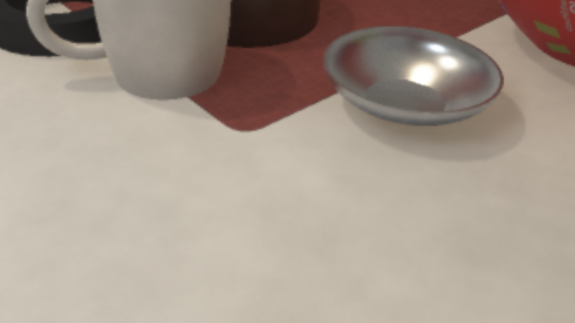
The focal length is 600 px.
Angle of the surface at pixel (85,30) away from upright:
0 deg
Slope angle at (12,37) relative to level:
90 deg
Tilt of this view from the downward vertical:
52 deg
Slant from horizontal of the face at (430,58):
38 deg
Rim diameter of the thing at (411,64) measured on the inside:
10.1cm
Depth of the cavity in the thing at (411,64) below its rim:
2.4cm
